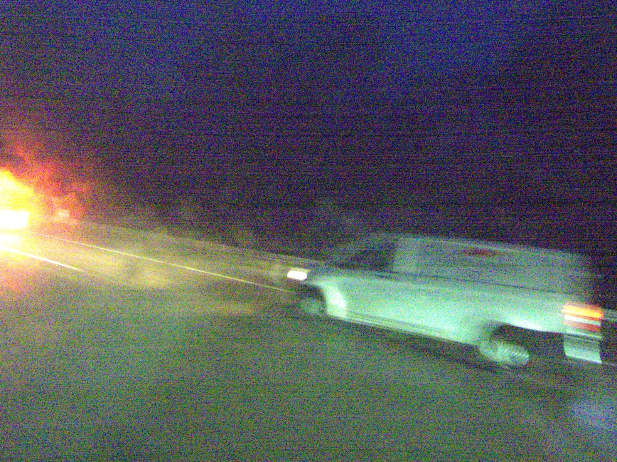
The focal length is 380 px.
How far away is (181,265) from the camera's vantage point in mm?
13959

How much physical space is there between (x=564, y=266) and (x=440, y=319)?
1.85 metres

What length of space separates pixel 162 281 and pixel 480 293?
7.44m

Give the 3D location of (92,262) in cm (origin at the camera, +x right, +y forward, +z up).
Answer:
(-651, 1176, -91)

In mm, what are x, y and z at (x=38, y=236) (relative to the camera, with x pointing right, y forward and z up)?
(-10871, 15847, -248)

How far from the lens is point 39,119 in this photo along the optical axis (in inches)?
1806

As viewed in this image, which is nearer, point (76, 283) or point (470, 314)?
point (470, 314)

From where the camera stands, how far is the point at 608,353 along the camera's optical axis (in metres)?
4.61

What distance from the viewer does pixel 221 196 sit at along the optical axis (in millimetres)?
36843

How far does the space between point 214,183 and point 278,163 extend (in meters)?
23.6

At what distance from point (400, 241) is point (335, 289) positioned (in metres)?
1.42

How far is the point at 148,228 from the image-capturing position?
28755 mm

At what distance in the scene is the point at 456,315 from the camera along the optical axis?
5.66 m

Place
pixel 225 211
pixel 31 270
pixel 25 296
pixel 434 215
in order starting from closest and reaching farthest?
pixel 25 296
pixel 31 270
pixel 434 215
pixel 225 211

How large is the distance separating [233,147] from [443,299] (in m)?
34.1

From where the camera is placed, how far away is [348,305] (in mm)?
6645

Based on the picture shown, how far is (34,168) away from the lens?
1809 inches

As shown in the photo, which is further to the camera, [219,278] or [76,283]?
[219,278]

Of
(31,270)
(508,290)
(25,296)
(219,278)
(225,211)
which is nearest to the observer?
(508,290)

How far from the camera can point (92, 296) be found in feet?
23.4

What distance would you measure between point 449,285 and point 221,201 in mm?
32978

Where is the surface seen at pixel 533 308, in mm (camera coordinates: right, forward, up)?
(3114, 5121, -1034)

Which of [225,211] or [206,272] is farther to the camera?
[225,211]
